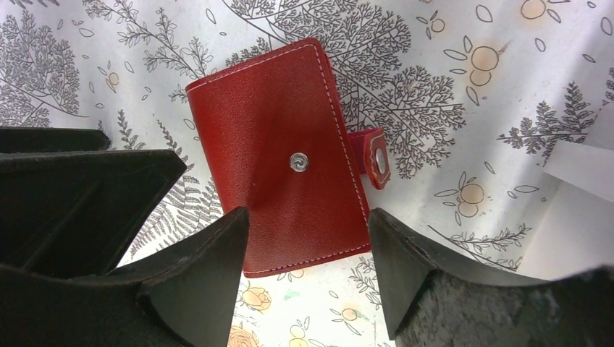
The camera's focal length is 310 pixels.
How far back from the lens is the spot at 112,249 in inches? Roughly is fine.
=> ~5 in
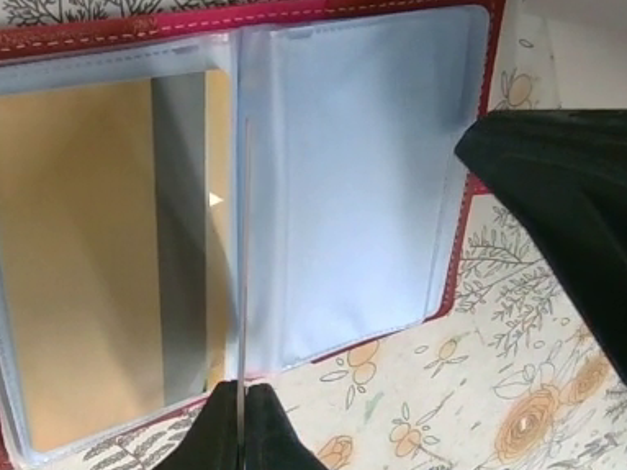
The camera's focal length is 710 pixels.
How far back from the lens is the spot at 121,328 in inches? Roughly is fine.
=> ~6 in
